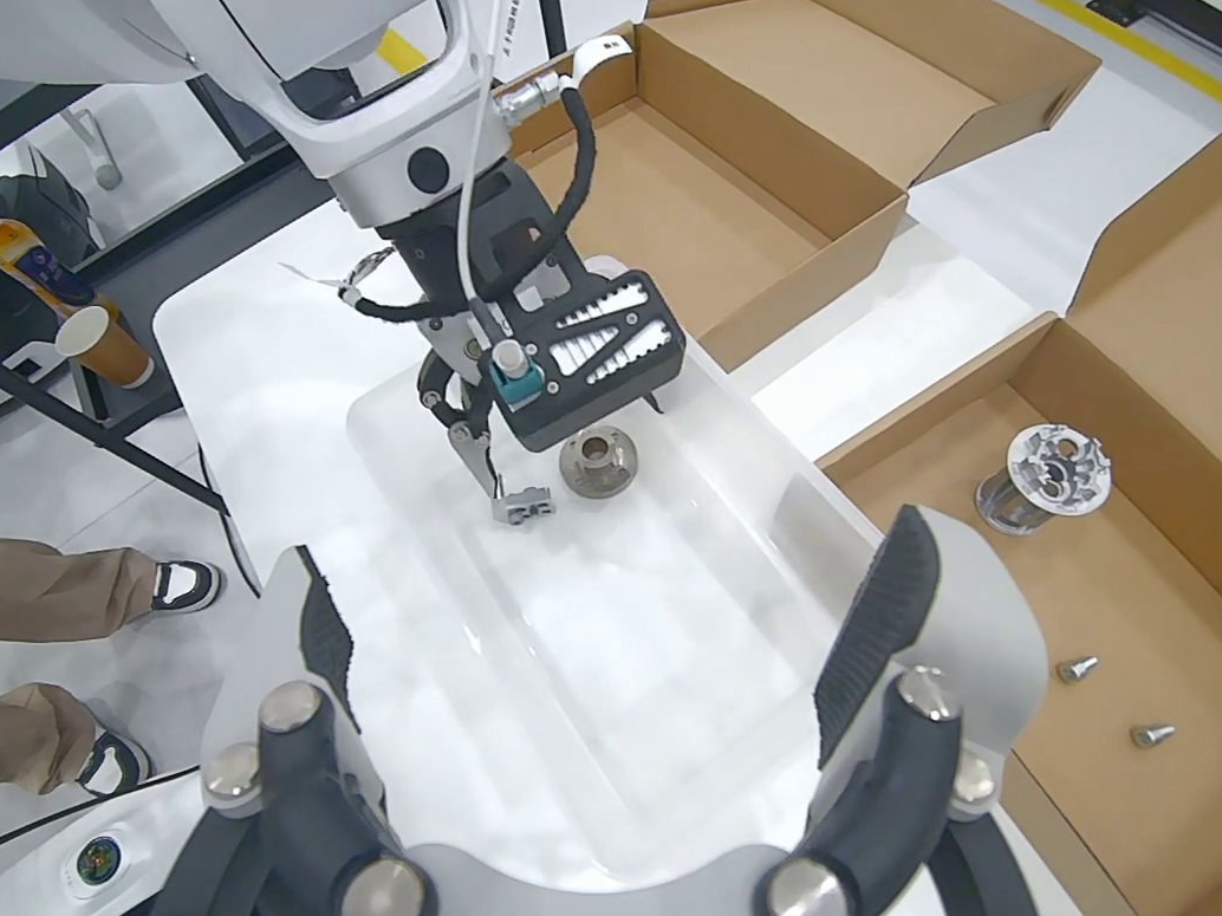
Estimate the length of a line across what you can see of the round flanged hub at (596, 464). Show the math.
Physical size ≈ 5.5 cm
Endpoints: (561, 476), (636, 451)
Size in pixels = √((636 − 561)² + (476 − 451)²) = 79 px
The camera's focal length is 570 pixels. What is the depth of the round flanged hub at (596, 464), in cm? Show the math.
Depth = focal length × physical size ÷ size in pixels = 570 × 5.5 ÷ 79 = 39.7 cm
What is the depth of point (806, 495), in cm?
30.8
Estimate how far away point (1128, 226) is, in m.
0.305
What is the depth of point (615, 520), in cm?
38.9
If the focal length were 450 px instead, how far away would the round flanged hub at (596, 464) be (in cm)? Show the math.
Depth = focal length × physical size ÷ size in pixels = 450 × 5.5 ÷ 79 = 31.3 cm
